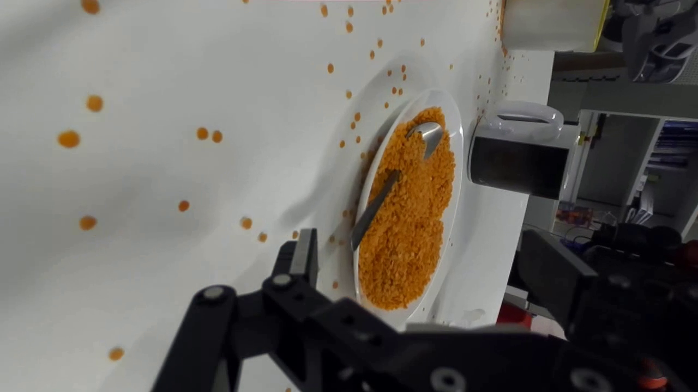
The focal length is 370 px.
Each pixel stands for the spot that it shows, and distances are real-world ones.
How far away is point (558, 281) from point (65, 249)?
0.524 ft

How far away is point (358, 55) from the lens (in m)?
0.205

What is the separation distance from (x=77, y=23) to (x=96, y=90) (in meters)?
0.017

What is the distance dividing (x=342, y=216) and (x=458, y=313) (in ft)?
1.380

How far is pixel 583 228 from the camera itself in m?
2.537

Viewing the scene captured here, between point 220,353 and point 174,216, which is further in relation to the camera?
point 174,216

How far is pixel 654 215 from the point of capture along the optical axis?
8.289 feet

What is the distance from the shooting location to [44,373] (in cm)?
10.8

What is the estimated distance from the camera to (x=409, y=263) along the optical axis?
311 mm

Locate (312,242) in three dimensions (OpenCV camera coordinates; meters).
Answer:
(-0.012, 0.018, 0.146)

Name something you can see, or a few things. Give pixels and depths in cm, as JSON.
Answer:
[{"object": "spoon", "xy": [374, 211], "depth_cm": 22.0}, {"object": "plate", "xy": [401, 314], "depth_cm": 30.7}]

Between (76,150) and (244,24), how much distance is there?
73mm

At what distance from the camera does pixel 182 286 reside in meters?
0.141

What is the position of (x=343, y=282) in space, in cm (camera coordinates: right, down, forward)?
(0.0, 5.8, 24.6)

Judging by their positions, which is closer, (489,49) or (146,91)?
(146,91)

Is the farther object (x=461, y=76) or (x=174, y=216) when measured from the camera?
(x=461, y=76)

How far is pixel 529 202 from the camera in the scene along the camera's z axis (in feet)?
8.404

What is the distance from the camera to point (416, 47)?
0.859 feet
